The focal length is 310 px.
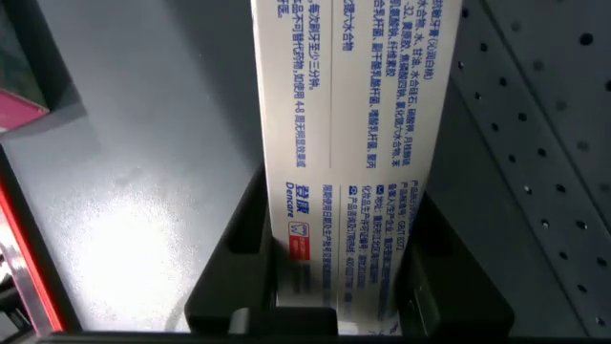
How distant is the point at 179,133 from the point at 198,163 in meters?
0.024

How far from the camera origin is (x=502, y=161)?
0.216 metres

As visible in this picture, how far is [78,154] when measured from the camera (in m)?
0.192

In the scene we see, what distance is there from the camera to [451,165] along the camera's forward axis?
0.724 feet

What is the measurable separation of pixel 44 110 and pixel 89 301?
0.119 metres

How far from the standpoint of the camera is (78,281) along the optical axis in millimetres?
189

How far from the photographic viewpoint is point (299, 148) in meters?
0.075

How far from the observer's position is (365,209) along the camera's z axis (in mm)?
82

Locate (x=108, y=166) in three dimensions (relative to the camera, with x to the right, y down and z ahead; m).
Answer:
(-0.120, -0.002, 0.193)

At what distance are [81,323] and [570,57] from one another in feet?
1.012

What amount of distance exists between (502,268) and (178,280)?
21.7 cm

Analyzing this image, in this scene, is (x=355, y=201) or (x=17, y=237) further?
(x=17, y=237)

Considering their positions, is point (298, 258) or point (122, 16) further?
point (122, 16)

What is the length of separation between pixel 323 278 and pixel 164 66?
0.182 meters

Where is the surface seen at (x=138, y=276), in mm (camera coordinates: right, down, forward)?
(-100, 65, 191)

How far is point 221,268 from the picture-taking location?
7.9 centimetres

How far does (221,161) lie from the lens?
19.9 cm

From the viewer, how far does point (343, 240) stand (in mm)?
85

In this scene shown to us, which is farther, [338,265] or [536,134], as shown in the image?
[536,134]

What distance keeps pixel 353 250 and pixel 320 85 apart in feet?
0.147

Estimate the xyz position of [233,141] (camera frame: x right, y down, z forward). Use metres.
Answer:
(-0.045, -0.018, 0.202)
